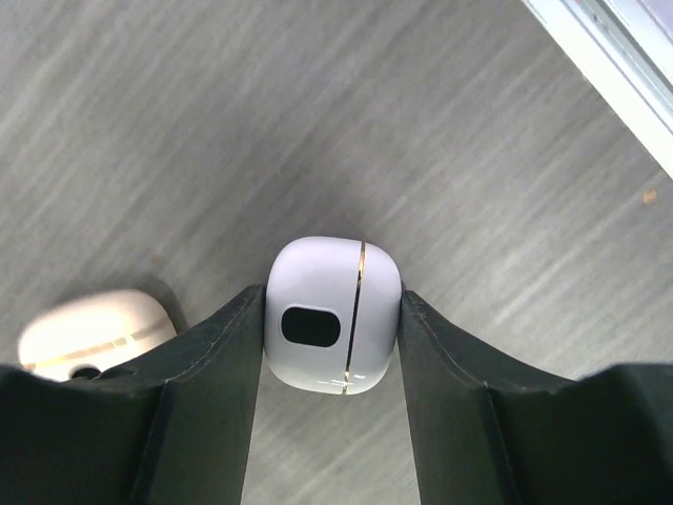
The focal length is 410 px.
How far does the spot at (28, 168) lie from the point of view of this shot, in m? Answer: Roughly 0.146 m from the viewpoint.
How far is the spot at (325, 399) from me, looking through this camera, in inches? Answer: Estimated at 6.3 in.
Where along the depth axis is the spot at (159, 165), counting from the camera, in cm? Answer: Roughly 14.4 cm.
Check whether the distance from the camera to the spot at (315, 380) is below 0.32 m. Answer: yes
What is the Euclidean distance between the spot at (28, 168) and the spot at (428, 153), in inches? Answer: approx 5.6 in
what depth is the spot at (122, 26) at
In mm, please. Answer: The spot at (122, 26) sits about 136 mm away.
